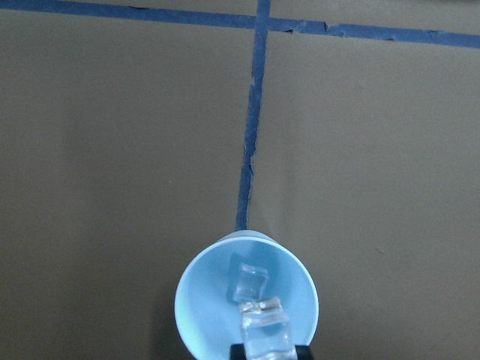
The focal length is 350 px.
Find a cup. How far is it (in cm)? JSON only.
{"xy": [207, 314], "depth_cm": 22.9}
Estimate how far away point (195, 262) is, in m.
0.186
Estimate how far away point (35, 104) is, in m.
0.267
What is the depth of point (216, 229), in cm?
26.6
